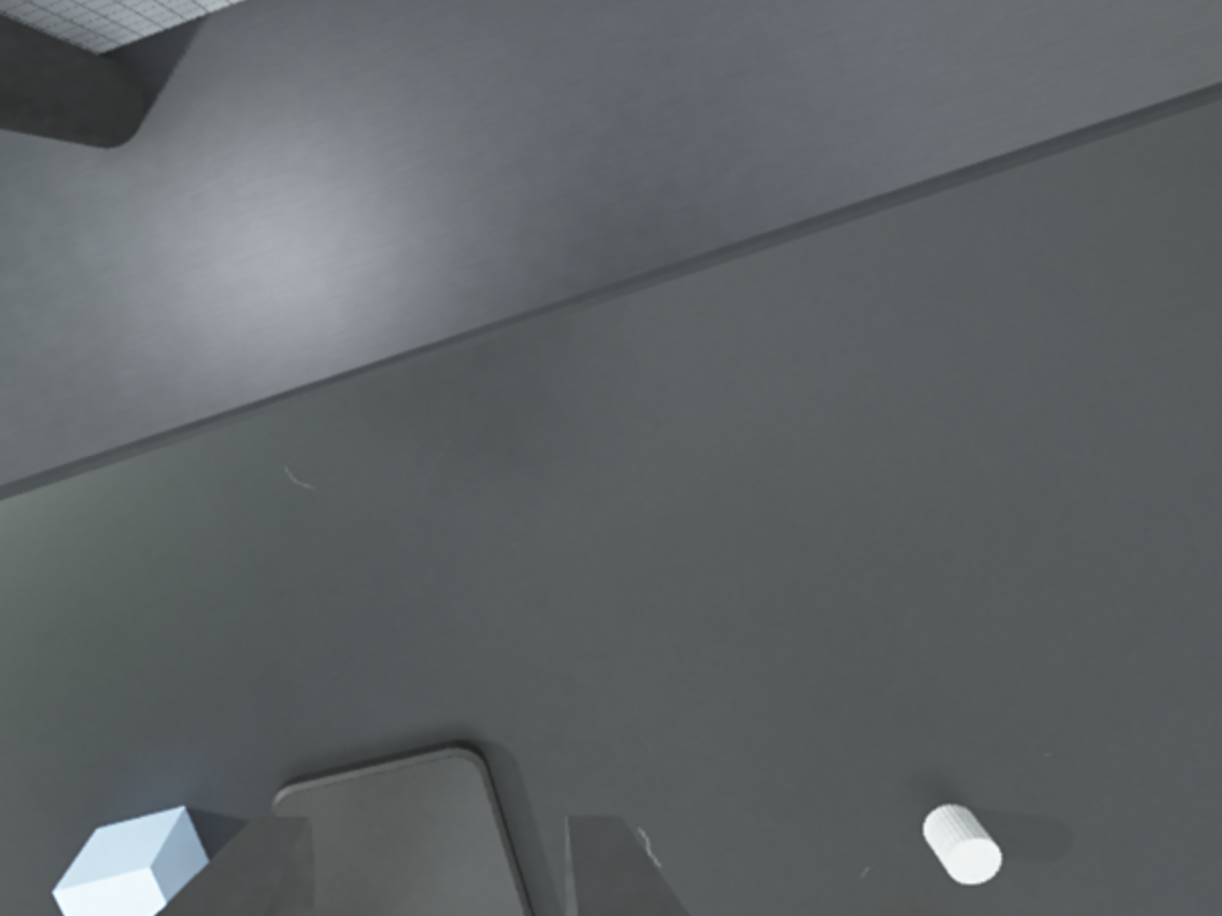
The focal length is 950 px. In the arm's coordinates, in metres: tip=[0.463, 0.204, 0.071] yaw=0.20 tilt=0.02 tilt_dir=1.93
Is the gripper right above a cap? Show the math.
Cap: pixel (961, 844)
Spot straight below the gripper: (482, 506)
Error right in the image ~ 0.144 m
Error up in the image ~ -0.102 m
Image right, in the arm's axes = (cos(yaw), sin(yaw)) = (cos(0.20), sin(0.20)) = (0.980, 0.199)
Image up, in the arm's axes = (-sin(yaw), cos(yaw)) = (-0.199, 0.980)
Move = error right * image right + error up * image up = 0.144 * (0.980, 0.199) + (-0.102) * (-0.199, 0.980) = (0.161, -0.071) m
New position = tip + move = (0.463, 0.204) + (0.161, -0.071) = (0.624, 0.133) m
Distance to move = sqrt(0.161**2 + (-0.071)**2) = 0.176 m
Lined up (within 0.02 m)? 0.176 >= 0.02, so no
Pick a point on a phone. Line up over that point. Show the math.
Phone: pixel (426, 904)
Spot straight below the gripper: (482, 506)
Error right in the image ~ -0.019 m
Error up in the image ~ -0.131 m
Image right, in the arm's axes = (cos(yaw), sin(yaw)) = (cos(0.20), sin(0.20)) = (0.980, 0.199)
Image up, in the arm's axes = (-sin(yaw), cos(yaw)) = (-0.199, 0.980)
Move = error right * image right + error up * image up = -0.019 * (0.980, 0.199) + (-0.131) * (-0.199, 0.980) = (0.007, -0.132) m
New position = tip + move = (0.463, 0.204) + (0.007, -0.132) = (0.470, 0.072) m
Distance to move = sqrt(0.007**2 + (-0.132)**2) = 0.132 m
Lined up to begin with (within 0.02 m)? 0.132 >= 0.02, so no
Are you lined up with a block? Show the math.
Block: pixel (128, 878)
Spot straight below the gripper: (482, 506)
Error right in the image ~ -0.104 m
Error up in the image ~ -0.103 m
Image right, in the arm's axes = (cos(yaw), sin(yaw)) = (cos(0.20), sin(0.20)) = (0.980, 0.199)
Image up, in the arm's axes = (-sin(yaw), cos(yaw)) = (-0.199, 0.980)
Move = error right * image right + error up * image up = -0.104 * (0.980, 0.199) + (-0.103) * (-0.199, 0.980) = (-0.081, -0.122) m
New position = tip + move = (0.463, 0.204) + (-0.081, -0.122) = (0.382, 0.082) m
Distance to move = sqrt((-0.081)**2 + (-0.122)**2) = 0.146 m
Lined up (within 0.02 m)? 0.146 >= 0.02, so no
